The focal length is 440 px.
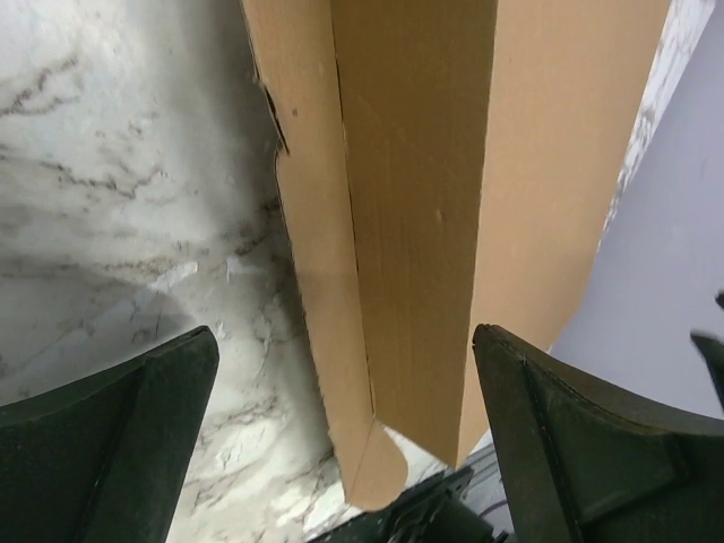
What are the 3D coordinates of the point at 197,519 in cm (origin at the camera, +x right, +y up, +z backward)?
(-7.7, -11.0, -19.9)

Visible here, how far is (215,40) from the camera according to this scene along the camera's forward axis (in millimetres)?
124

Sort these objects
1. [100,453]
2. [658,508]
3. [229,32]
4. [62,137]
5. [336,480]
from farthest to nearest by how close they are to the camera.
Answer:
[336,480] > [229,32] > [62,137] > [100,453] > [658,508]

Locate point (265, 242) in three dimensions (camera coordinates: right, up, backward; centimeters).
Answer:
(-3.8, 1.3, -16.6)

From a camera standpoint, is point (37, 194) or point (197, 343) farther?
point (197, 343)

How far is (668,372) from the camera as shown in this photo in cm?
62.1

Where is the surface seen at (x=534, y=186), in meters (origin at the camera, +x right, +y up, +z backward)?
(0.068, 0.037, -0.178)

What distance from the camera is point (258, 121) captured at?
144 millimetres

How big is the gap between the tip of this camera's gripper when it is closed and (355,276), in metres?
0.06

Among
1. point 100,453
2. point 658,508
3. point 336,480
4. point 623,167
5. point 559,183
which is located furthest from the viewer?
point 623,167

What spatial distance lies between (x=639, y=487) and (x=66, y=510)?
90mm

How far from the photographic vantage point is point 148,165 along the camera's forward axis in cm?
12.3

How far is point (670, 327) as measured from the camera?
62.5cm

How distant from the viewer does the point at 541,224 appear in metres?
0.20

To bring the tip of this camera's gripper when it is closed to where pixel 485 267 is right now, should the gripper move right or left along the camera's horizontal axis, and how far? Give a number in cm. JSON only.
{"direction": "right", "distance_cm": 5.3}

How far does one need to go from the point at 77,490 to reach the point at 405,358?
0.16 m

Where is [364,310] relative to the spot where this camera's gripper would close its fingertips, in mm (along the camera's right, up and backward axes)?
(6, 2, -73)

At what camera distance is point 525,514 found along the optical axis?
0.10 m

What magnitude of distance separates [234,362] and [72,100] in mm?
108

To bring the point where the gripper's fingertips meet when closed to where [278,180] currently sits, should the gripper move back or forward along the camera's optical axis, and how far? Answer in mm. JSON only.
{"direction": "back", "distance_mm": 25}

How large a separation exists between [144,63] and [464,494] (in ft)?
1.94

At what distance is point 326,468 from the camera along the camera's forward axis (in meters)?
0.27

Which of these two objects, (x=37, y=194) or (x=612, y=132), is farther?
(x=612, y=132)

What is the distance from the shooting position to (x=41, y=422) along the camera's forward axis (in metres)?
0.07

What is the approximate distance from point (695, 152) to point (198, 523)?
2.507ft

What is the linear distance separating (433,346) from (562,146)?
0.10m

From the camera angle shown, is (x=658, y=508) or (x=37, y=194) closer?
(x=658, y=508)
